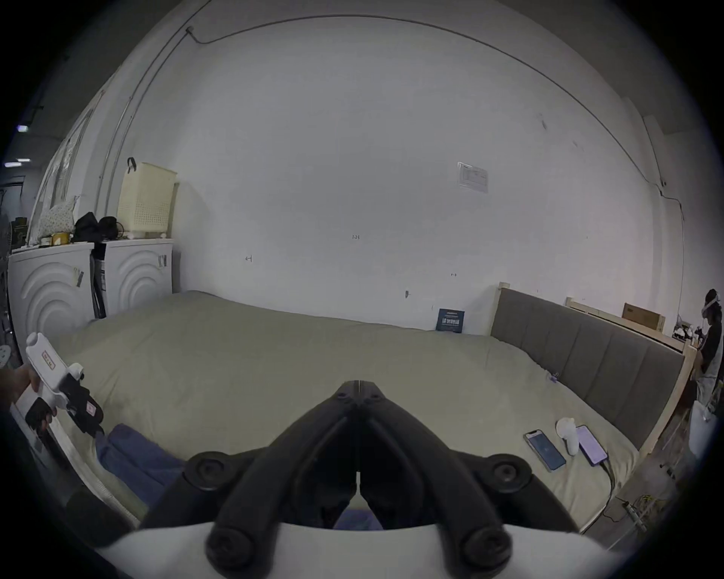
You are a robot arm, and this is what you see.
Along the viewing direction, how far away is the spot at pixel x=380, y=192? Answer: around 113.4 centimeters
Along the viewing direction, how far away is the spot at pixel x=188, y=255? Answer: around 117.7 centimeters
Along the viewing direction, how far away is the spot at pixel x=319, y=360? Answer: around 68.7 centimeters
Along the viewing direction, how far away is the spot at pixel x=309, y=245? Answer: around 118.2 centimeters
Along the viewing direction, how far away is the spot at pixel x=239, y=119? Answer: around 101.3 centimeters
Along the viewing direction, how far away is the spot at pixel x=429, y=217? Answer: around 116.0 centimeters
